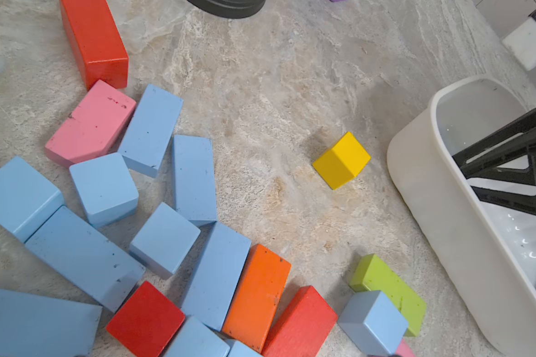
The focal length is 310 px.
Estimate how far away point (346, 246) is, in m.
0.25
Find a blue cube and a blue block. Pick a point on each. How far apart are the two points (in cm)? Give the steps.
Blue cube: at (103, 181), depth ≈ 17.0 cm
Blue block: at (15, 196), depth ≈ 15.3 cm
Difference across the image ≈ 3.7 cm
Depth difference = 17.0 − 15.3 = 1.7 cm
Straight-line distance = √(difference across the image² + depth difference²) = √(3.7² + 1.7²) = 4.1 cm
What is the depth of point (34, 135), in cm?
19.3
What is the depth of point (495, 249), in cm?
23.1
